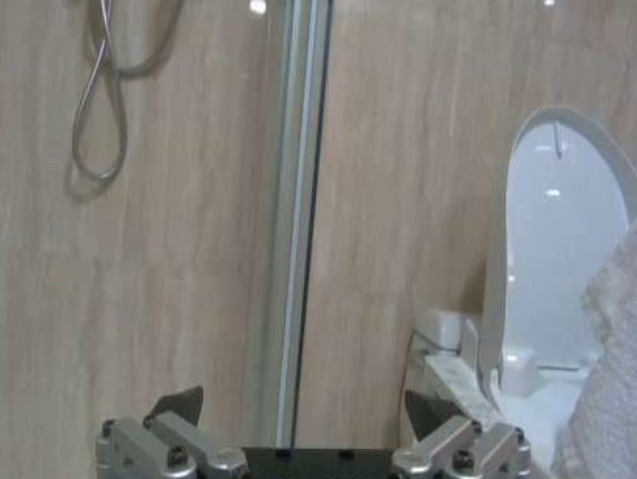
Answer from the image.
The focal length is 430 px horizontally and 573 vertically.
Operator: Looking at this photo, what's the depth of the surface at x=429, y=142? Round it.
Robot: 118 cm
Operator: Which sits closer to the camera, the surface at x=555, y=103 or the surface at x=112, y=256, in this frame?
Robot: the surface at x=112, y=256
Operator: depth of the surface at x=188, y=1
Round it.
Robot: 101 cm
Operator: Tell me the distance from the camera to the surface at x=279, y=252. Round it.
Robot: 74 cm
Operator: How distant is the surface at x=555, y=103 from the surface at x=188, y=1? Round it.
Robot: 102 cm
